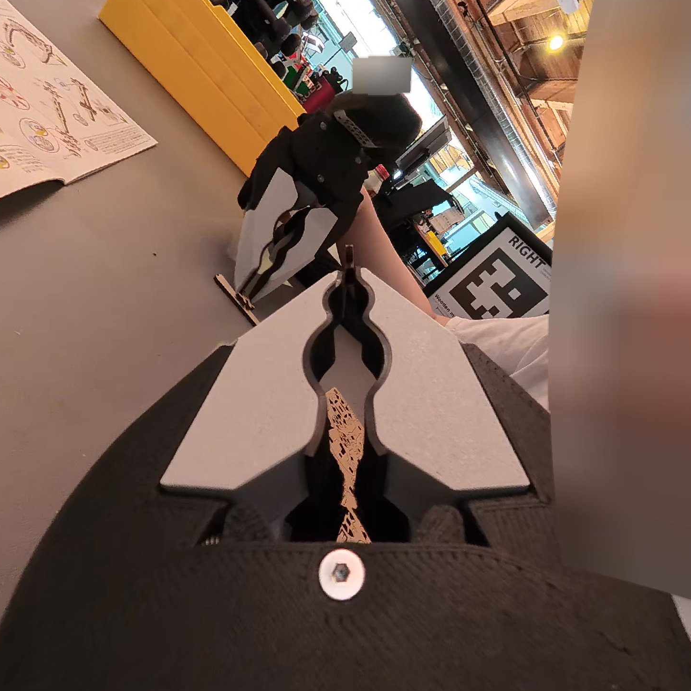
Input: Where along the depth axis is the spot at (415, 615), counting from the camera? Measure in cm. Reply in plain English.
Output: Relative to the camera, the spot at (415, 615) sits at a depth of 5.0cm.
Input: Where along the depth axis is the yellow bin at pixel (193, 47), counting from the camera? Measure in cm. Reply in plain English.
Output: Relative to the camera, the yellow bin at pixel (193, 47) sits at a depth of 40.8cm.
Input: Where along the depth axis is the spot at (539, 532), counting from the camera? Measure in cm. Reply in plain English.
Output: Relative to the camera, the spot at (539, 532) sits at a depth of 6.1cm.
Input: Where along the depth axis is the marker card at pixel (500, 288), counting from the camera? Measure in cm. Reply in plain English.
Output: Relative to the camera, the marker card at pixel (500, 288) sits at a depth of 84.4cm.
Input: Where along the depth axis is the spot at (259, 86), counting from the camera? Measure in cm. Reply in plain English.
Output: Relative to the camera, the spot at (259, 86) sits at a depth of 42.8cm.
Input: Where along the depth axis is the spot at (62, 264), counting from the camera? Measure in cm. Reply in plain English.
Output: Relative to the camera, the spot at (62, 264) sits at a depth of 18.4cm.
